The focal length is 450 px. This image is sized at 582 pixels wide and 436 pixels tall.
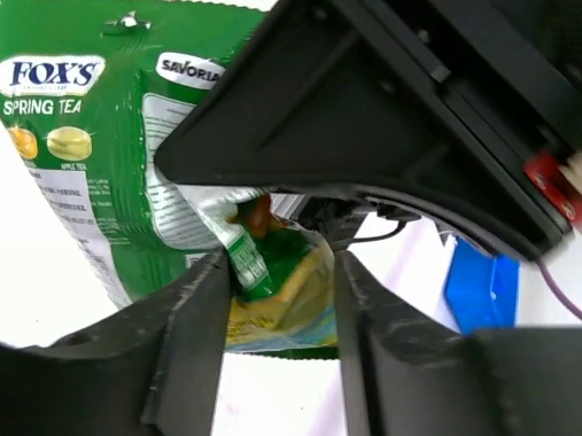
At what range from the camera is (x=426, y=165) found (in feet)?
0.405

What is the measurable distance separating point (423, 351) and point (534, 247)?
0.213 feet

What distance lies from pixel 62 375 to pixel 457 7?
0.115m

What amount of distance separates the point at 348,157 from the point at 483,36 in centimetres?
4.7

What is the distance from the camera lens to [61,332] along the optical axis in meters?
0.313

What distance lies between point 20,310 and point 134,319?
254 mm

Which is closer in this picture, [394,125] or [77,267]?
[394,125]

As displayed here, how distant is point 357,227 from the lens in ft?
2.096

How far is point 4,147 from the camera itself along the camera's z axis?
0.958 feet

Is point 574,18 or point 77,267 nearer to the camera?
point 574,18

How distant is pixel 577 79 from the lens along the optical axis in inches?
4.51

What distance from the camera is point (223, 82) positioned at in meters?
0.137

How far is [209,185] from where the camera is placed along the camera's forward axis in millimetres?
141

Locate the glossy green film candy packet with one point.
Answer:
(67,147)

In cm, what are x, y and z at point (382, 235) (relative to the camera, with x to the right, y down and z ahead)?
(14.2, 2.7, 69.6)

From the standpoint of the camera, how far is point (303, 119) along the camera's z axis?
0.135 meters

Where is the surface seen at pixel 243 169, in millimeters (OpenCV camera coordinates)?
(-14, -15, 140)

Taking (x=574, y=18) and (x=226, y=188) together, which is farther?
(x=226, y=188)
